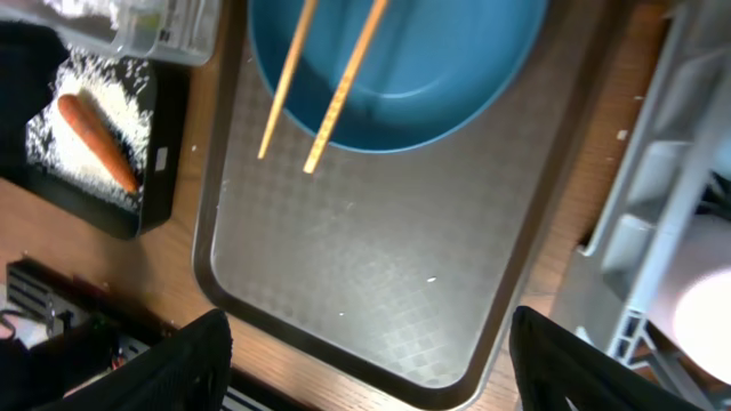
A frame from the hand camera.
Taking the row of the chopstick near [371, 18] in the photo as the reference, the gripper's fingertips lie below it.
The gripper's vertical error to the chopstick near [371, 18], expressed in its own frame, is 8.1 cm up.
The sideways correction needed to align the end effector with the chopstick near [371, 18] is 0.5 cm right.
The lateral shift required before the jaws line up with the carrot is 30.8 cm left.
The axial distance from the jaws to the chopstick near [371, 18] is 19.1 cm.
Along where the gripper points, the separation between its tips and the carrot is 32.7 cm.
